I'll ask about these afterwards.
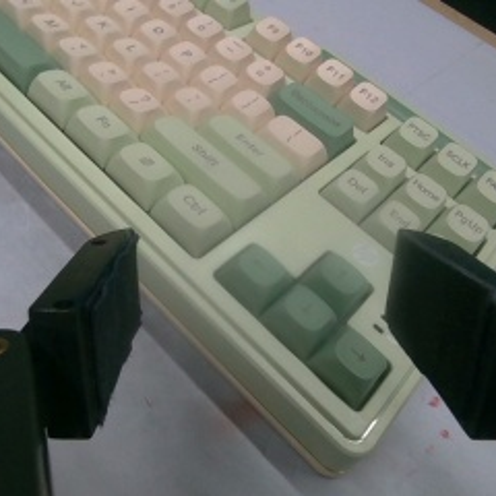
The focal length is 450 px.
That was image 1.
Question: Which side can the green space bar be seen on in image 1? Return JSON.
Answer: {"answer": "left"}

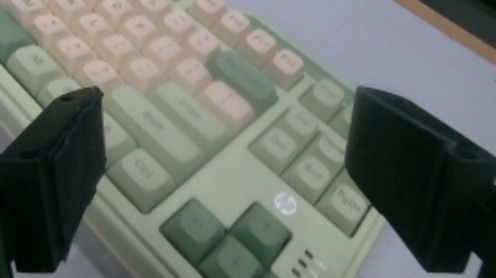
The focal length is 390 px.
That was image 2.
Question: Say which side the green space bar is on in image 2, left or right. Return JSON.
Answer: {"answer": "left"}

